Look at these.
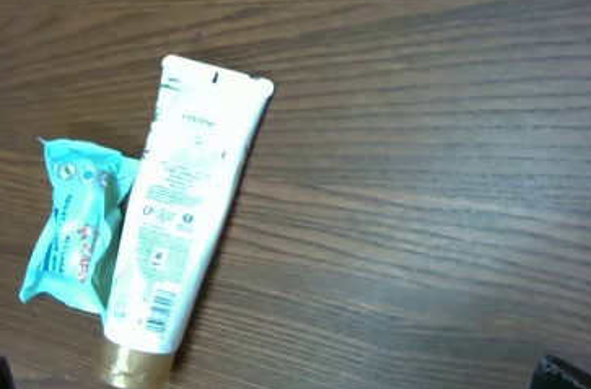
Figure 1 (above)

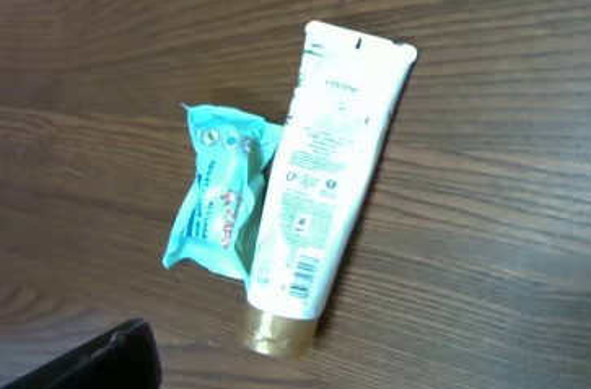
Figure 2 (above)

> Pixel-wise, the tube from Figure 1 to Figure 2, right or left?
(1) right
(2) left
(1) right
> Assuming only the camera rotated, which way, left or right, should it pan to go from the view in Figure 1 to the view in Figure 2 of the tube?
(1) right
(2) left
(2) left
